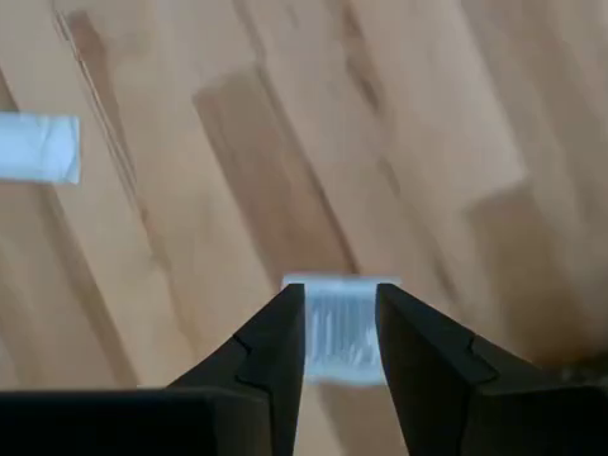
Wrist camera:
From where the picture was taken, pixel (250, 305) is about 20.8 cm away.
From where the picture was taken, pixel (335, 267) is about 20.2 cm away.
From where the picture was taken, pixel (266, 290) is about 20.7 cm away.
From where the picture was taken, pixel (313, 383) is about 20.8 cm away.
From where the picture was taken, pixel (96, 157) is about 21.1 cm away.
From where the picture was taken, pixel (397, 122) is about 19.2 cm away.
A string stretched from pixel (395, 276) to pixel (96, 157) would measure 16.3 cm.
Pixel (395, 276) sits 19.9 cm from the camera.
